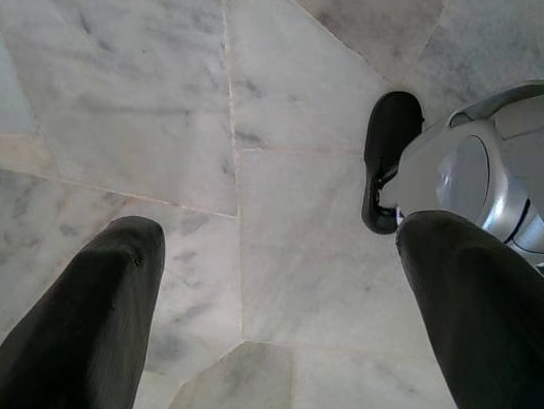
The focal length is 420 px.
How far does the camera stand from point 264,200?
621 millimetres

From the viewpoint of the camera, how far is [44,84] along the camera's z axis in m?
0.623

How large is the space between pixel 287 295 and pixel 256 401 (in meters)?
0.202

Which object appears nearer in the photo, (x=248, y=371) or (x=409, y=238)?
(x=409, y=238)

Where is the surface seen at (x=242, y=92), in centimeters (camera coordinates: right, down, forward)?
(-4.2, -15.7, 58.7)

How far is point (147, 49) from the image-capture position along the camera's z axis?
1.934 feet

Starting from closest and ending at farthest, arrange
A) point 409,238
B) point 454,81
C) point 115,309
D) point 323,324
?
point 115,309
point 409,238
point 454,81
point 323,324

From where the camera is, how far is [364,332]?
25.43 inches

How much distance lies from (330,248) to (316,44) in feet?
0.941

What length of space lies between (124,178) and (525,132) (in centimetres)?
56.2

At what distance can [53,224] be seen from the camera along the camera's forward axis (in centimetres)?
68.0

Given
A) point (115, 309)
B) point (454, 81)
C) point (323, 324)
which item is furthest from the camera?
point (323, 324)

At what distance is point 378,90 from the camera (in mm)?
565

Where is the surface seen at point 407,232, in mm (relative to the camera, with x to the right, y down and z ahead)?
(32, 7, 100)

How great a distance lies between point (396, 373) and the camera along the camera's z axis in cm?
65.3

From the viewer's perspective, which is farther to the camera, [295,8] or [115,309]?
[295,8]

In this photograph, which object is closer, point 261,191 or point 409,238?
point 409,238

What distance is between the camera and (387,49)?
0.552 m

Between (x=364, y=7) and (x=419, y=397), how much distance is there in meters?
0.576

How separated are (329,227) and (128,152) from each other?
32.5cm

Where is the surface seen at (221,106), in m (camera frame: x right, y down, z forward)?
(-0.072, -0.139, 0.596)

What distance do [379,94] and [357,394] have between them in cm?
46.1

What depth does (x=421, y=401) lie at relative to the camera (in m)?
0.657
